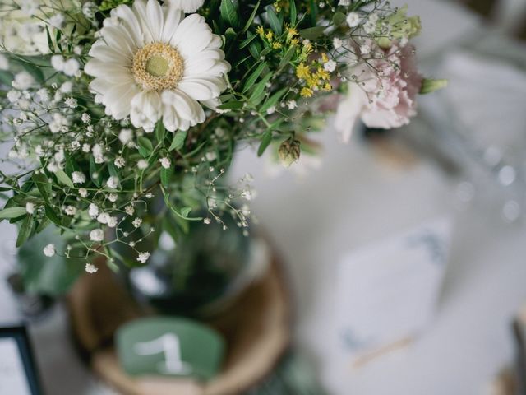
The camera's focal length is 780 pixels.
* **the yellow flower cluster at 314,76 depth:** 46.8 cm
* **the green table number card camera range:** 67.0 cm
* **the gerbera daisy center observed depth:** 47.3 cm
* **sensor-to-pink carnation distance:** 48.5 cm
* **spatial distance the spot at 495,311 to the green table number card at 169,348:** 33.6 cm
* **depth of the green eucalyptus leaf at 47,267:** 61.8 cm
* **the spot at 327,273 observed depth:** 81.6 cm
